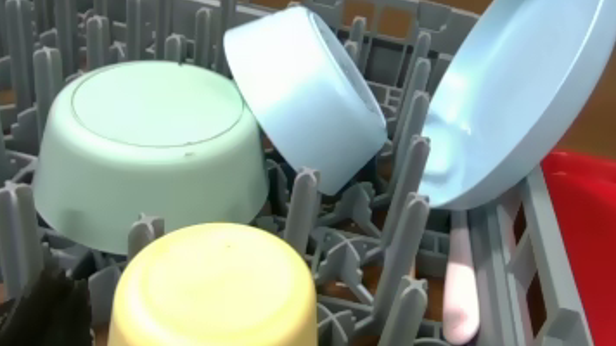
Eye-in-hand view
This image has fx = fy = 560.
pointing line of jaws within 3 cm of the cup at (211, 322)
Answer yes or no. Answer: No.
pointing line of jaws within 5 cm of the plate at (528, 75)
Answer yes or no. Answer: No.
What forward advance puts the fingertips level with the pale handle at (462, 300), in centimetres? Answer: I'd say 14.6 cm.
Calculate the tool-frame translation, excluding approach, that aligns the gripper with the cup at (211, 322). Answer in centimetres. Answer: The sideways and vertical offset from the gripper's axis to the cup at (211, 322) is 4.0 cm to the left and 4.5 cm down.
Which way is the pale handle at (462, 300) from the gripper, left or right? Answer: I'm going with right.
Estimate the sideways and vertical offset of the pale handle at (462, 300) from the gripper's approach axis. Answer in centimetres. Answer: It's 5.1 cm to the right and 14.4 cm down.
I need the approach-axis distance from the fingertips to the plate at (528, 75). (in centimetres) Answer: That'd be 25.3 cm.
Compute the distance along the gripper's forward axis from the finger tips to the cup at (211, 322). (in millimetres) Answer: Looks like 38 mm.
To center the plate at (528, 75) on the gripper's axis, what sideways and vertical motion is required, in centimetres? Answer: The alignment correction needed for the plate at (528, 75) in the tool frame is 10.2 cm to the right and 6.3 cm down.
